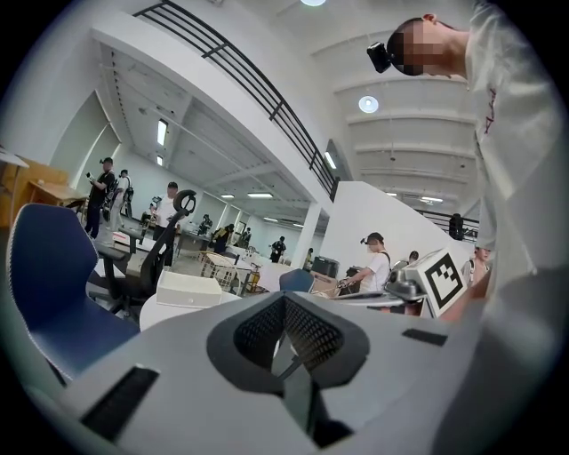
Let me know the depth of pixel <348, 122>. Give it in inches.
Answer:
161.1
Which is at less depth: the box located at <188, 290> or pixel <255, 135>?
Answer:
box located at <188, 290>
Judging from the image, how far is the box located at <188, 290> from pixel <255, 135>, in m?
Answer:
2.059
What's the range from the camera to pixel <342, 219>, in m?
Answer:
3.810
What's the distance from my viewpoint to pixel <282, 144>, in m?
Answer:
2.118
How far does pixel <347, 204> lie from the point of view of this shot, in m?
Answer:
3.874
